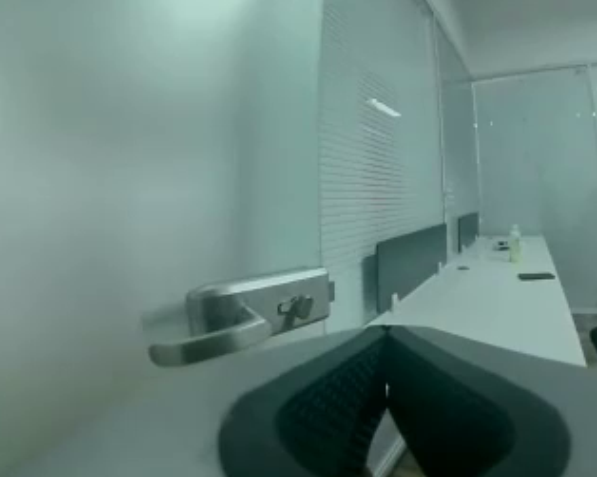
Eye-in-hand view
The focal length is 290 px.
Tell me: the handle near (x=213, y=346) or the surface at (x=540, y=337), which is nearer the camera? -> the handle near (x=213, y=346)
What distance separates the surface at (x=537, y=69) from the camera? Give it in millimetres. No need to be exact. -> 1596 mm
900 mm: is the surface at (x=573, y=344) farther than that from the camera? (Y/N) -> N
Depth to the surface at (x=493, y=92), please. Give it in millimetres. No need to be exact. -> 1956 mm
